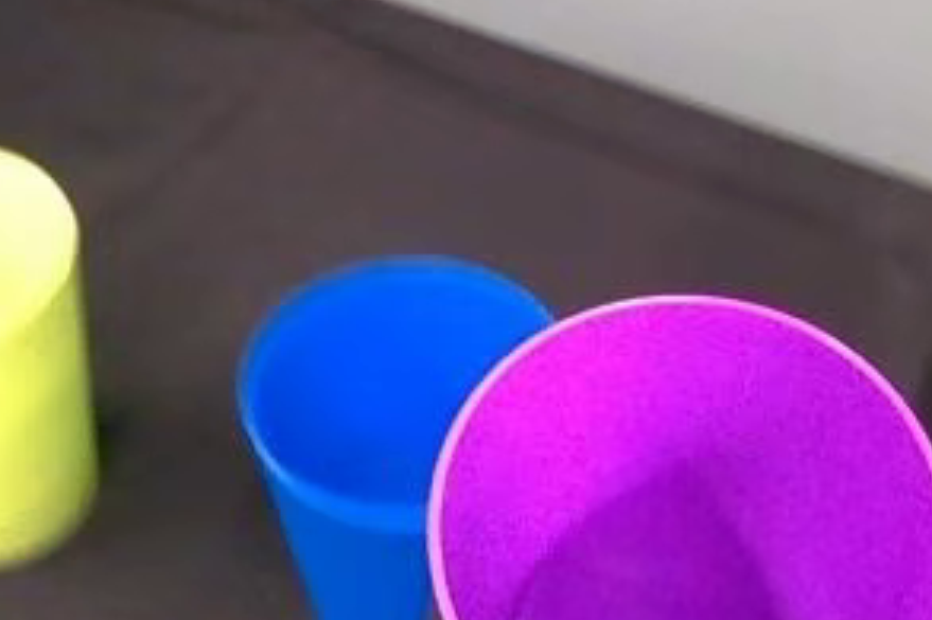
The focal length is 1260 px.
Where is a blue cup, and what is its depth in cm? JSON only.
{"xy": [364, 364], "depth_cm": 26.9}
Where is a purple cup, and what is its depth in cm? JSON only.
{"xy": [695, 551], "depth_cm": 18.4}
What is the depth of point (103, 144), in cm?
40.8
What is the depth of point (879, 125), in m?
0.73
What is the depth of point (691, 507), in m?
0.18
